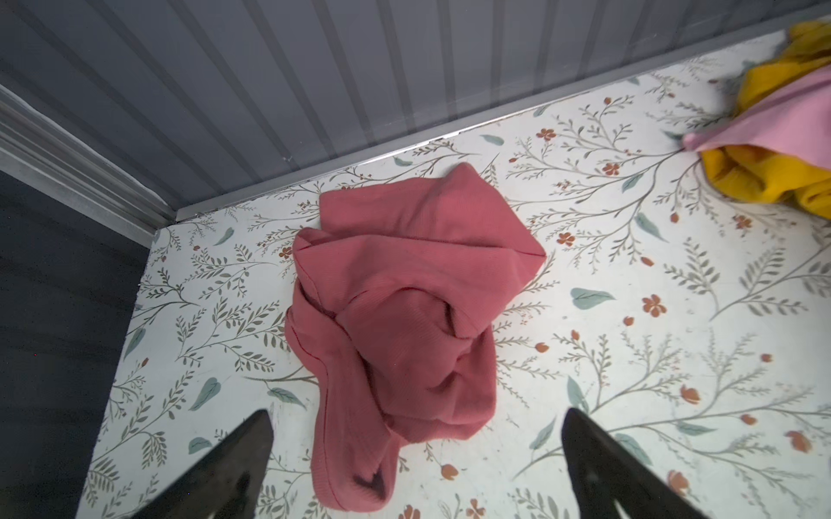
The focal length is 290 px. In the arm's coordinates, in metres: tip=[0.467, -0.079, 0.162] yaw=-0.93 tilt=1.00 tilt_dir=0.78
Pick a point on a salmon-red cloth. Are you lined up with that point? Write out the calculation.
Salmon-red cloth: pixel (420, 256)
Spot straight below the gripper: (451, 433)
Error right in the picture: about -0.012 m
Error up in the picture: about 0.110 m
Picture right, in the arm's axes = (cos(yaw), sin(yaw)) = (cos(-0.93), sin(-0.93)) = (0.598, -0.802)
Picture up, in the arm's axes = (-sin(yaw), cos(yaw)) = (0.802, 0.598)
Move = error right * picture right + error up * picture up = -0.012 * (0.598, -0.802) + 0.110 * (0.802, 0.598) = (0.081, 0.075) m
New position = tip + move = (0.467, -0.079) + (0.081, 0.075) = (0.548, -0.004) m
Distance to move = sqrt(0.081^2 + 0.075^2) = 0.110 m
Lined up (within 0.02 m)? 0.110 >= 0.02, so no
